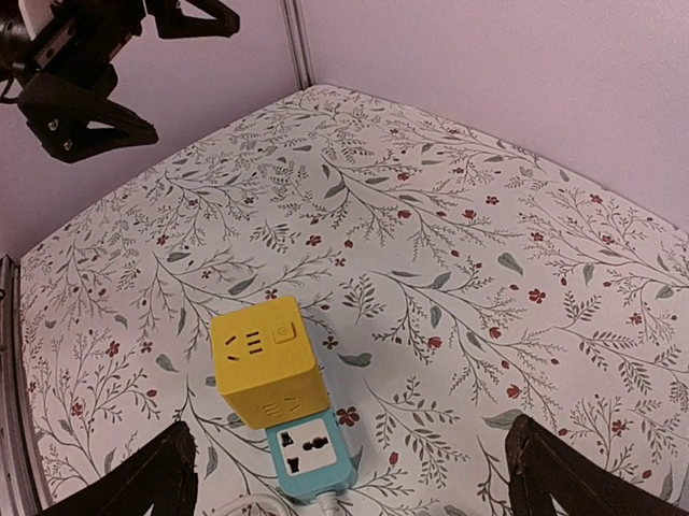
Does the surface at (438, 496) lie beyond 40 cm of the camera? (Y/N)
N.
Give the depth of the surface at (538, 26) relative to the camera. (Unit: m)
0.35
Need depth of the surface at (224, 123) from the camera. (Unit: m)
0.70
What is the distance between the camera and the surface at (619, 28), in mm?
271
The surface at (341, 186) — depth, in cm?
46
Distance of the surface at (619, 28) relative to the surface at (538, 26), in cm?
10
